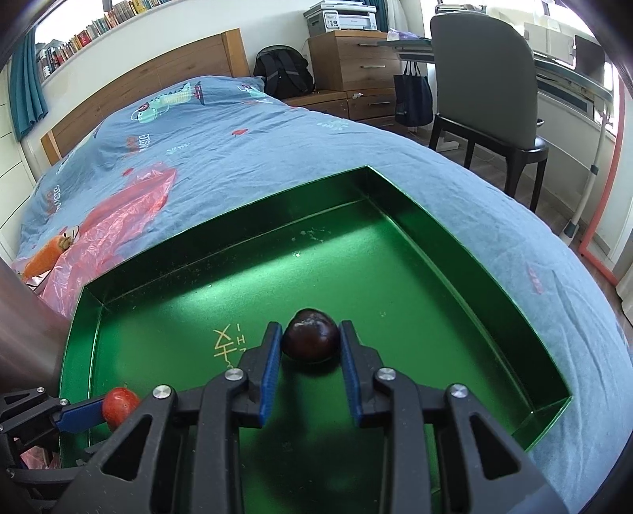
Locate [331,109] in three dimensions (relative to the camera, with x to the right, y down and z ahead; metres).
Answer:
(0.133, -0.935, 1.242)

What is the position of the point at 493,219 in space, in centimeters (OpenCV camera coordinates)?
(14.7, -3.7, 15.1)

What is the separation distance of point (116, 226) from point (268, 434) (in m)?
0.27

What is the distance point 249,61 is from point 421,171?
1591 millimetres

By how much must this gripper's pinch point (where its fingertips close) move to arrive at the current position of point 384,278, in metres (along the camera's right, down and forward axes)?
(0.047, -0.028, 0.023)

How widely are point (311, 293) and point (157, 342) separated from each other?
0.393ft

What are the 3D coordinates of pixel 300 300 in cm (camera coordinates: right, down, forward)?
(-0.6, 2.2, 15.4)

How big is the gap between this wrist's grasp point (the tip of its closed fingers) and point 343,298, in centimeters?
3.2

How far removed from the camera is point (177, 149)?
53.4 centimetres

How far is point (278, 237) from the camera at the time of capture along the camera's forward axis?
197 millimetres

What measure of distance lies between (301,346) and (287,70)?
5.215 ft

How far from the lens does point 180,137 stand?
66.0 cm

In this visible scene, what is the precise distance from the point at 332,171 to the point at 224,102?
0.99m

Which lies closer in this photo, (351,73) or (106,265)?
(106,265)

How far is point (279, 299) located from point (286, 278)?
0.02 metres

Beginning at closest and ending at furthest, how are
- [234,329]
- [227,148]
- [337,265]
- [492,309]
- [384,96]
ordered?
[492,309] → [234,329] → [337,265] → [227,148] → [384,96]

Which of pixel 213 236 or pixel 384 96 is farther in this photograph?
pixel 384 96

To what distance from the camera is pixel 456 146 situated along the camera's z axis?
4.604 ft

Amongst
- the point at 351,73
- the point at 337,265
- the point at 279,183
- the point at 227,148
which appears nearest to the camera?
the point at 337,265

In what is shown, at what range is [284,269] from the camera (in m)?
0.17

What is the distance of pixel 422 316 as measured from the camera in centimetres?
12.9

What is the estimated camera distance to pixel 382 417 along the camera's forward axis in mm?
64

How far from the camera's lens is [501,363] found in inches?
3.73

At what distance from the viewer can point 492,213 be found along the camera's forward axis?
155 millimetres

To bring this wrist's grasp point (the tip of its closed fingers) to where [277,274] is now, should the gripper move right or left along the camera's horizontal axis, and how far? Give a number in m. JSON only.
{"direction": "left", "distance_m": 0.024}

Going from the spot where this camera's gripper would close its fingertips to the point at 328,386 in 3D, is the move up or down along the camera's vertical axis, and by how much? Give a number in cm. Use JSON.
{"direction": "down", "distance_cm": 2.6}

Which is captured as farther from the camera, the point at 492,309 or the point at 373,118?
the point at 373,118
